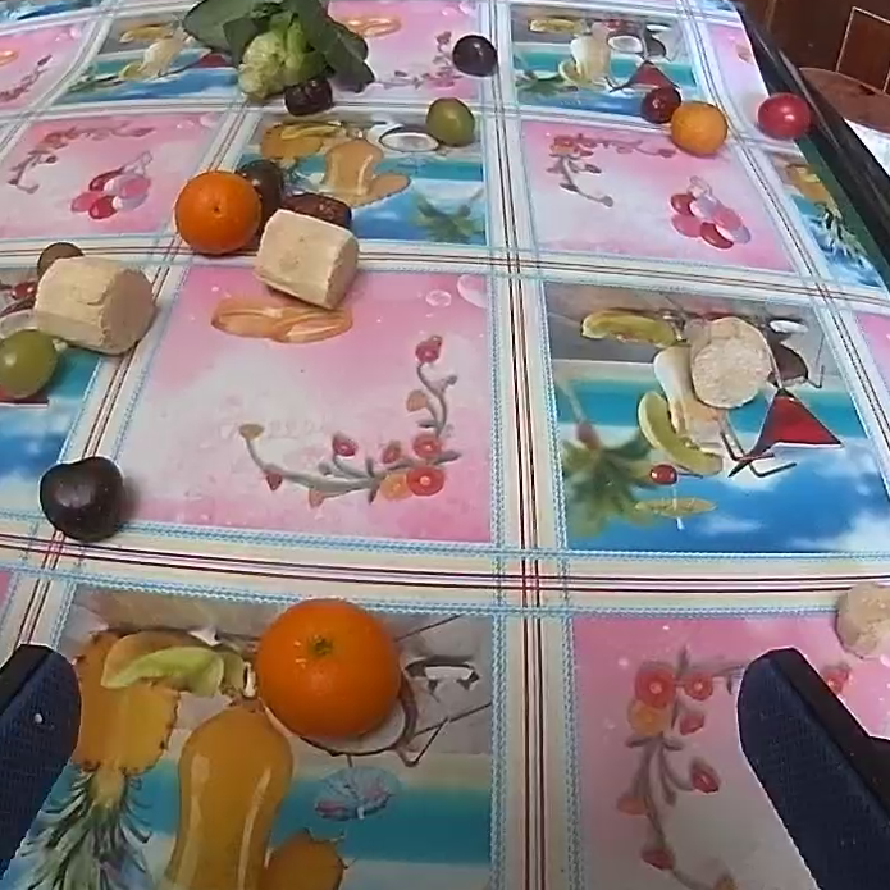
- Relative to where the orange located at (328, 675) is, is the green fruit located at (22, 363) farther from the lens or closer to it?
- farther
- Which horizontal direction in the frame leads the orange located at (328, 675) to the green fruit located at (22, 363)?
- left
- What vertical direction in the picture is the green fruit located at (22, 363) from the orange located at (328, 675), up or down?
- up
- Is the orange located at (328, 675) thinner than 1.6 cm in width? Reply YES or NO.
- NO
